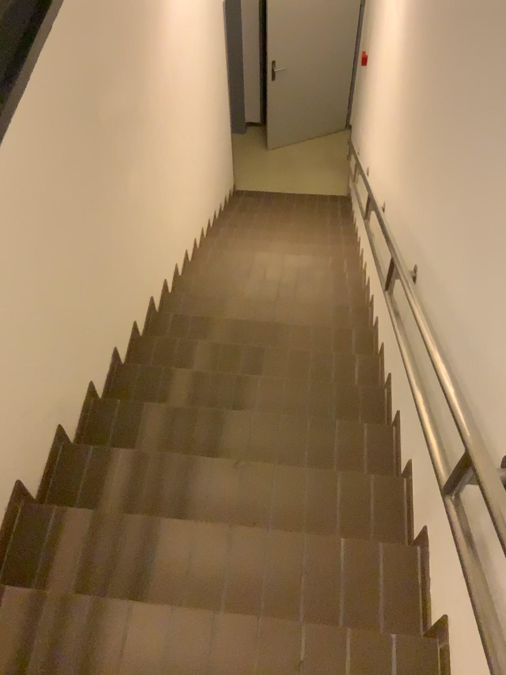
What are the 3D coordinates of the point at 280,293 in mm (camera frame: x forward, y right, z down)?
(3910, 164, -259)

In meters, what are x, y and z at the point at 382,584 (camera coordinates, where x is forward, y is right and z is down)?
(1.76, 0.34, 0.66)

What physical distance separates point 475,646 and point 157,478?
117cm

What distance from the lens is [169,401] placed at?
2680 mm

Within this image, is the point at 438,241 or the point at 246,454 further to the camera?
the point at 246,454

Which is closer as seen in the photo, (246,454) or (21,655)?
(21,655)

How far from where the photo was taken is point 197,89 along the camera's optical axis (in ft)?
14.7

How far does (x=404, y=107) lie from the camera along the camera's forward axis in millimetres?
2988

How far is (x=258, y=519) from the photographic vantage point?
203 cm

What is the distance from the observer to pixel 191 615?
158 cm

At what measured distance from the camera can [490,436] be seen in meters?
1.34

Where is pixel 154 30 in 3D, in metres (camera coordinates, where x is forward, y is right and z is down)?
(3.13, -0.47, -1.46)

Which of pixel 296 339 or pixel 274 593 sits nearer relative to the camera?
pixel 274 593

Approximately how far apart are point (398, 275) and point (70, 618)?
5.54 feet

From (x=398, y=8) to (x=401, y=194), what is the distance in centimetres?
116

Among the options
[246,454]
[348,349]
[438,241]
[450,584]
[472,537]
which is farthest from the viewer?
[348,349]

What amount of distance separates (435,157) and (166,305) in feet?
6.16

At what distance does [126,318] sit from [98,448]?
0.91 m

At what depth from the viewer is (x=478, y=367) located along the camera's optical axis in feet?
4.74

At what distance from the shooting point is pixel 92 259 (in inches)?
98.3

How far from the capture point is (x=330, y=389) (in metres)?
2.79

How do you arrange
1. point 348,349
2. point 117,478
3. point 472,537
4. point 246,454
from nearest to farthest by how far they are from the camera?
point 472,537 → point 117,478 → point 246,454 → point 348,349

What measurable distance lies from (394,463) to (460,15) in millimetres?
1393
